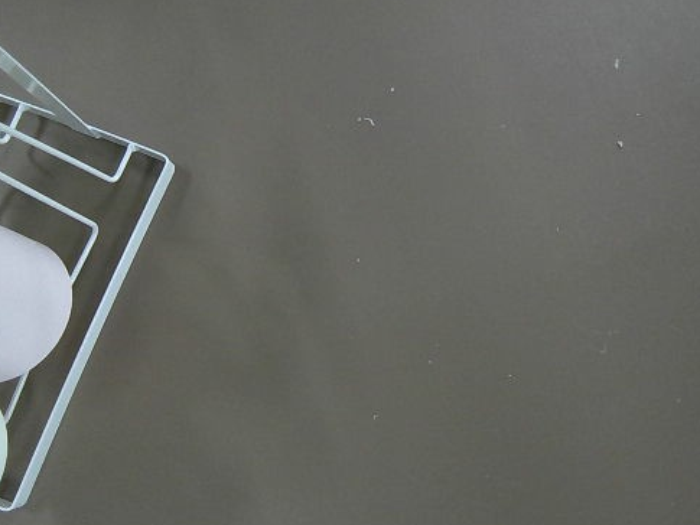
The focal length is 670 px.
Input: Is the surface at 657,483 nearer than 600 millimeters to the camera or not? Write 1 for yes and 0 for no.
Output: 1
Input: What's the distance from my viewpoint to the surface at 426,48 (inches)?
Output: 17.5 inches
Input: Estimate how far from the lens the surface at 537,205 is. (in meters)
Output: 0.422 meters
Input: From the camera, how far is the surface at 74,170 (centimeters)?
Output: 43.6 centimeters
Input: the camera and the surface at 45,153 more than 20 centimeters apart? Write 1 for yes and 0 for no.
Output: 1
